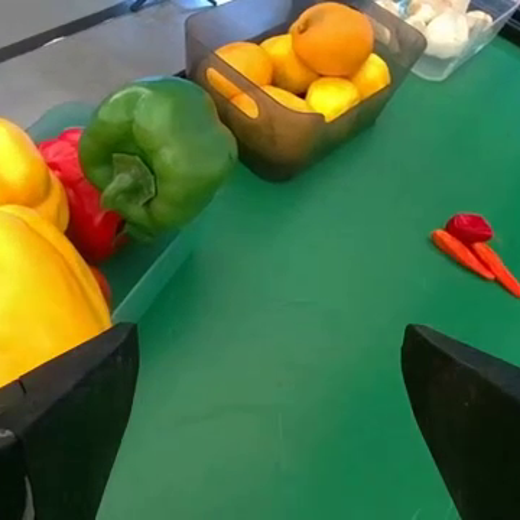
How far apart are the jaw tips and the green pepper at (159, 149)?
Close to 142 millimeters.
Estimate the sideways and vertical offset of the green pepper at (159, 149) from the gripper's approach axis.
Shift 44 millimeters to the left and 31 millimeters up.
